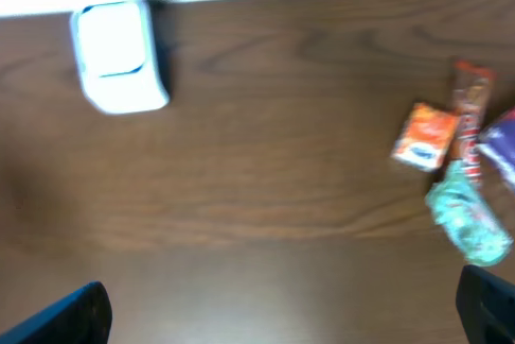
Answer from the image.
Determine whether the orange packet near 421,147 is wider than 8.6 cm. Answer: No.
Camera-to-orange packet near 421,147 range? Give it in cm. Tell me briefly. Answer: 41.9 cm or so.
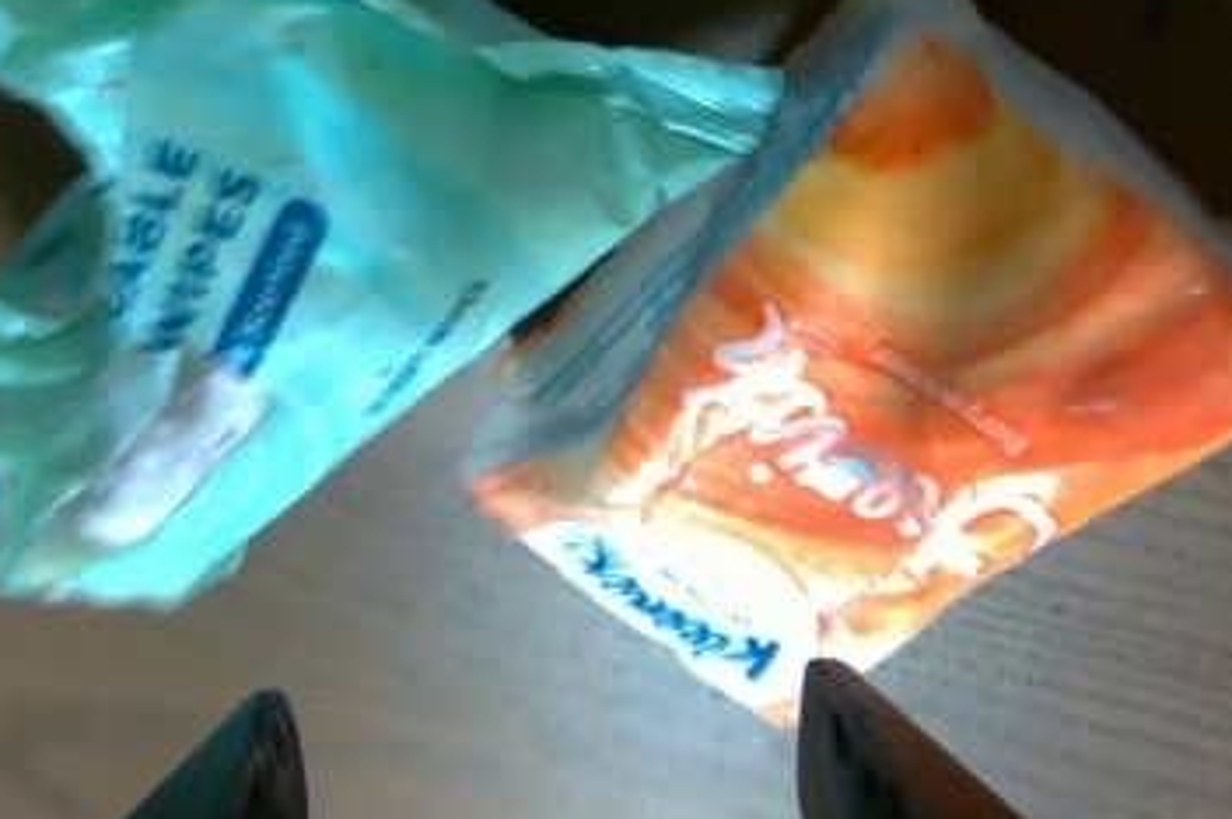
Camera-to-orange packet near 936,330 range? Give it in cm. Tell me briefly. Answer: 10.1 cm or so.
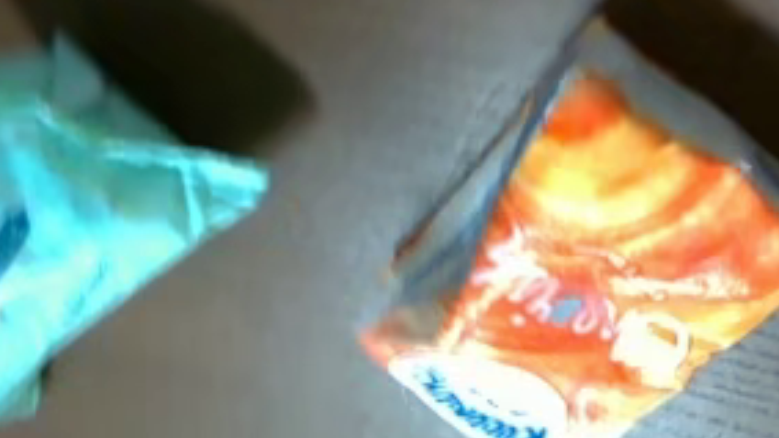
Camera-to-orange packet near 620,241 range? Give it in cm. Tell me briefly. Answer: 14.1 cm or so.
